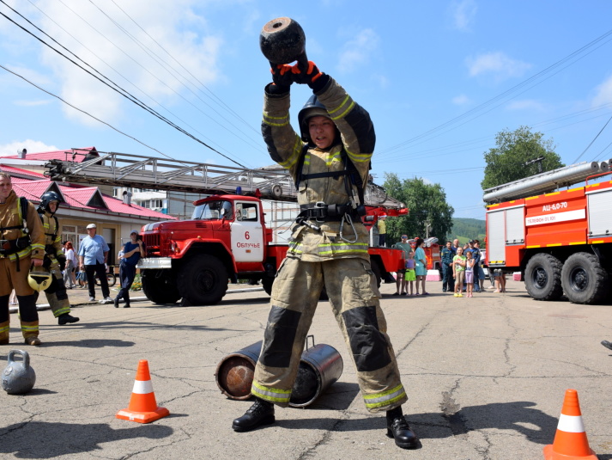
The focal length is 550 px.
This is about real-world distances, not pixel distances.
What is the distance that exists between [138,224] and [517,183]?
23.3m

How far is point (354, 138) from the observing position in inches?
135

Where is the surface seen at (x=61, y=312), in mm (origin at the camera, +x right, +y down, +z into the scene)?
(-3653, 1229, 8070)

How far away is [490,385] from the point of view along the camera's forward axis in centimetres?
460

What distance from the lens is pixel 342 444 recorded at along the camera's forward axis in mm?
3122

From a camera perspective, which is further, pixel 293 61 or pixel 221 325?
pixel 221 325

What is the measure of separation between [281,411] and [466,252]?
44.4 feet

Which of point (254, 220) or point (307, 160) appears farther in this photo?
point (254, 220)

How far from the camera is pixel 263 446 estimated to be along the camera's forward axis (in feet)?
10.1

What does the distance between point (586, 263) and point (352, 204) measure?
415 inches

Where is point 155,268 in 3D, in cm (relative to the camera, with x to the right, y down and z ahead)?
(-332, 85, 1198)

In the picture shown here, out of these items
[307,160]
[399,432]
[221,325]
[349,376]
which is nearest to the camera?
[399,432]

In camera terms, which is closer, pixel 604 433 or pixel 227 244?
pixel 604 433

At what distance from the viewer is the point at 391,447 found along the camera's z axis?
3085 mm

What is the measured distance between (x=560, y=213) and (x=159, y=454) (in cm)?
1295

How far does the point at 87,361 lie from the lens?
5.41 meters

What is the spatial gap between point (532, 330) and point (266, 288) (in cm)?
801

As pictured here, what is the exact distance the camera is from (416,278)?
640 inches

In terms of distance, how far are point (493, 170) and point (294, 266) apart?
71.3m

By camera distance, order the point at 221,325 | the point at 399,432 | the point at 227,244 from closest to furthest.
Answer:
the point at 399,432, the point at 221,325, the point at 227,244

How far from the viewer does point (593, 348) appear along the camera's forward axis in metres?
6.50

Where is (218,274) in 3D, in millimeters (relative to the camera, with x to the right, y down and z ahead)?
(-1985, 1010, 12315)

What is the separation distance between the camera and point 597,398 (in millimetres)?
4185
